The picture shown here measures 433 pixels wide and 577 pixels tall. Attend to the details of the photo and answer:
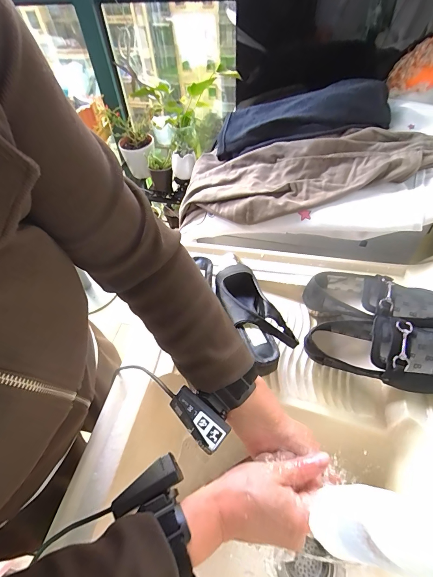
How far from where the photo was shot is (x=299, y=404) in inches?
19.55

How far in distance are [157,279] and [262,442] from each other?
218 millimetres

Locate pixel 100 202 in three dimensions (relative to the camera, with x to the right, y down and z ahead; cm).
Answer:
(-10.4, -7.8, 27.2)

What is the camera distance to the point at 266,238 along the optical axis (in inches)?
27.98

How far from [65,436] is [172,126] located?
40.30 inches

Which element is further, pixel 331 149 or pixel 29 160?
pixel 331 149

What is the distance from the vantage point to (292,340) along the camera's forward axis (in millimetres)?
508

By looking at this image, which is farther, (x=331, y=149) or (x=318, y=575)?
(x=331, y=149)

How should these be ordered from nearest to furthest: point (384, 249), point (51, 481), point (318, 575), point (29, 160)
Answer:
point (29, 160) < point (51, 481) < point (318, 575) < point (384, 249)

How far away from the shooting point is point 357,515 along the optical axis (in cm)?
22.2

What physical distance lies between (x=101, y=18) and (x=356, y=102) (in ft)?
2.832

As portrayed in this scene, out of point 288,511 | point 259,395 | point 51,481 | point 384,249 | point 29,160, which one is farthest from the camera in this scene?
point 384,249

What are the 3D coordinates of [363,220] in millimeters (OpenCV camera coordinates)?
(278, -130, 572)

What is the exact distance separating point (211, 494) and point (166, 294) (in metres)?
0.196

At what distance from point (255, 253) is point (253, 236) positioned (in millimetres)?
84

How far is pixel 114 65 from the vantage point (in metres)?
1.059

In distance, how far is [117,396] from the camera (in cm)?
47.1

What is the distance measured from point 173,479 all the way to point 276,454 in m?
0.113

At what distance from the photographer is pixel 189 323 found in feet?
1.082

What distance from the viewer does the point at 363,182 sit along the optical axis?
61.2 cm

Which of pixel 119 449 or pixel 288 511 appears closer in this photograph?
pixel 288 511

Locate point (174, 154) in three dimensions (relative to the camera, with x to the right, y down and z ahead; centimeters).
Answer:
(-14.0, -45.3, 101.6)

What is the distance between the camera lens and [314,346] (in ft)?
1.576
